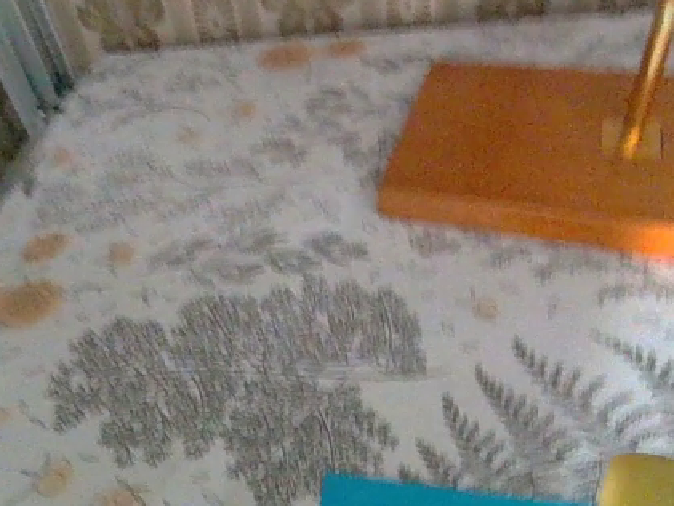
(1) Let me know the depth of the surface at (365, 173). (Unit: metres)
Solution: ~0.331 m.
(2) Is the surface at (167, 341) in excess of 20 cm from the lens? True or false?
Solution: True.
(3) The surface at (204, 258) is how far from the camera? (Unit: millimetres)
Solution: ~297 mm.
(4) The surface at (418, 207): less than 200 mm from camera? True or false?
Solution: False.
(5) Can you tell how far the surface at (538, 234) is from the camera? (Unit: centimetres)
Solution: ~28.2 cm.
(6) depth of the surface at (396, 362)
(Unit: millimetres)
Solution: ~246 mm.
